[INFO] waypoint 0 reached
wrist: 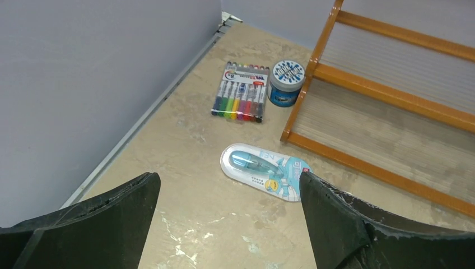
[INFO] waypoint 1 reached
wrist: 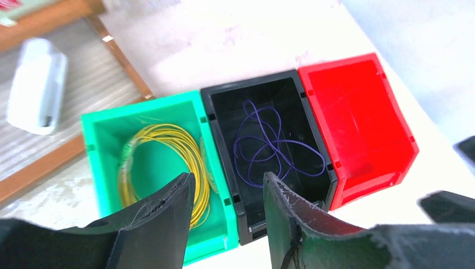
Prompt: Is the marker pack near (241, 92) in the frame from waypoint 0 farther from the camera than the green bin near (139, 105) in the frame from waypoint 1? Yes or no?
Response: yes

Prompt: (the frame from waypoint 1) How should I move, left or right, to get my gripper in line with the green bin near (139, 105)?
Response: left

